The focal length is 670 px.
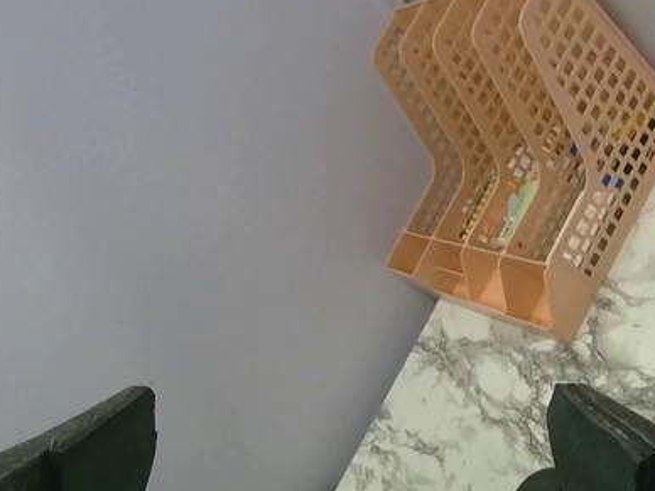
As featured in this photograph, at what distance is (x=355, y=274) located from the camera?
997 millimetres

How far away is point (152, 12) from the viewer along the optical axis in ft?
2.766

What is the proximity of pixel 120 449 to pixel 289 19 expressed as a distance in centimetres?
85.2

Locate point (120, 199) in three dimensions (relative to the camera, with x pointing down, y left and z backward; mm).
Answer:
(-54, 254, -855)

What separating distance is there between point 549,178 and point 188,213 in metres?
0.462

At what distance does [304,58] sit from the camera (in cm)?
92.4

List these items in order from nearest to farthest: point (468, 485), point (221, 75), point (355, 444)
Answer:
point (468, 485), point (221, 75), point (355, 444)

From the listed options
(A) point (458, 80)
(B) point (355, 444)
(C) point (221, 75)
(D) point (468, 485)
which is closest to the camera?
(D) point (468, 485)

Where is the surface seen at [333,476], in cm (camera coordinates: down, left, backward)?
(36.8, -0.9, -103.0)

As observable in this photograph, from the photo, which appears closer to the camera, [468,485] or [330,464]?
[468,485]

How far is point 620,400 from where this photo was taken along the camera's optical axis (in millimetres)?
662

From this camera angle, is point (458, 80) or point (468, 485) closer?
point (468, 485)

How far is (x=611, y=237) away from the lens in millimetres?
760

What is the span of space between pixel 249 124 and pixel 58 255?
29.1 centimetres

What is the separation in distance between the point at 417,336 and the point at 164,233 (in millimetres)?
426

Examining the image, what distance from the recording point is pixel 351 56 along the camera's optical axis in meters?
0.951

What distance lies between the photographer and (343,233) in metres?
0.981

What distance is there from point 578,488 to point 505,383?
0.719 m

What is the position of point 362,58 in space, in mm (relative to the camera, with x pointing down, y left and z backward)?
(-260, -50, -958)

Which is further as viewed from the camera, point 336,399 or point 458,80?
point 336,399

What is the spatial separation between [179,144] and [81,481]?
79.6 centimetres

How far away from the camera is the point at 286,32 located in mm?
911

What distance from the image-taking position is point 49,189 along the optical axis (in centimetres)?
82.3
